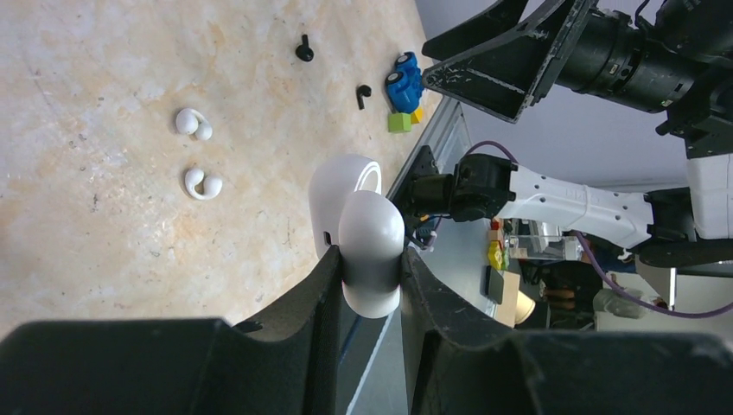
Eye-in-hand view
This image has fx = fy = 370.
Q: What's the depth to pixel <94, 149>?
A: 9.2in from the camera.
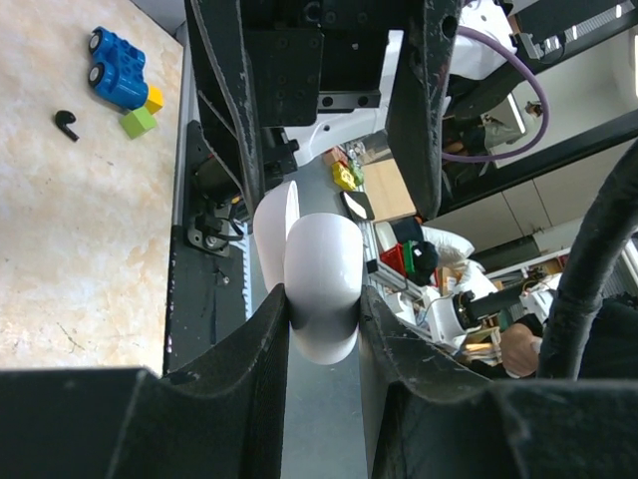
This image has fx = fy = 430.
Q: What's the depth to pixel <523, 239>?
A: 181.2in from the camera.
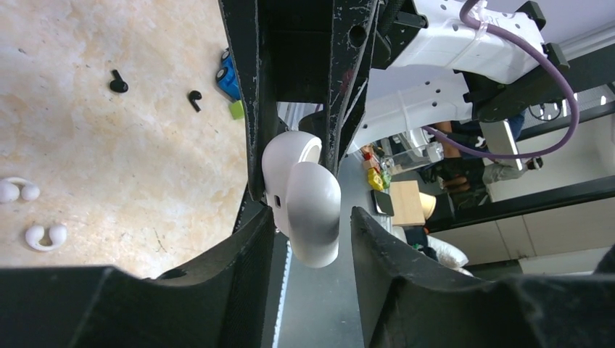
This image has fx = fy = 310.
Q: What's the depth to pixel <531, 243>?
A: 153.8in from the camera.
